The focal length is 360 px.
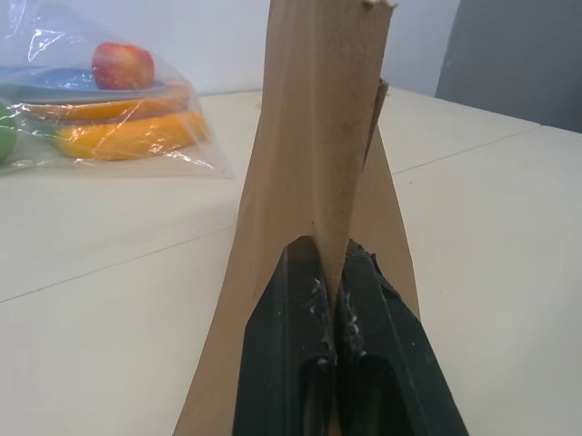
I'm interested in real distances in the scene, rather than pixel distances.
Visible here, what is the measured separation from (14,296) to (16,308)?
0.012m

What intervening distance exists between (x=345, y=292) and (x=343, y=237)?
12mm

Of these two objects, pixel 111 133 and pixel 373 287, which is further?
pixel 111 133

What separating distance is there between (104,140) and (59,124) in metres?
0.048

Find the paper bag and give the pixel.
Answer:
(318,136)

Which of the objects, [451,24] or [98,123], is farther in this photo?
[451,24]

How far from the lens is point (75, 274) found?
239mm

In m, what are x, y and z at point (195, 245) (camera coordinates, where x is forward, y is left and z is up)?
(0.267, 0.073, -0.020)

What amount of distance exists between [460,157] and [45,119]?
47.5cm

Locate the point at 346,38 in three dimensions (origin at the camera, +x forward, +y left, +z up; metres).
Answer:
(0.061, -0.009, 0.031)

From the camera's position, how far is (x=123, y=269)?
0.799 ft

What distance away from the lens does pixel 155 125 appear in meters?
0.376

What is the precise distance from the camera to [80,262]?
0.817 ft

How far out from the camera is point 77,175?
0.353m

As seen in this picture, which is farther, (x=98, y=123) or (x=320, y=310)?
(x=98, y=123)

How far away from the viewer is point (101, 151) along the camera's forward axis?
357mm

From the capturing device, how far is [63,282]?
23.3cm

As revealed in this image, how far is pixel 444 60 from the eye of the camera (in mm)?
975
